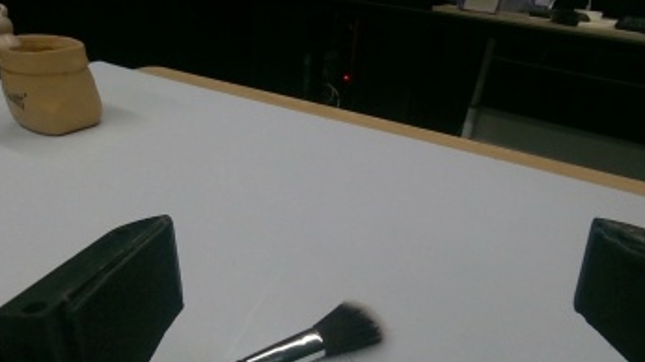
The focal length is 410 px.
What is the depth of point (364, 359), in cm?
19.9
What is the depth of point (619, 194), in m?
0.370
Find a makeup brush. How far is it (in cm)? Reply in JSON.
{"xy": [345, 331], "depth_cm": 19.5}
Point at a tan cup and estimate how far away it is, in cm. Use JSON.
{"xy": [49, 88], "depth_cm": 36.7}
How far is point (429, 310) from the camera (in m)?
0.230
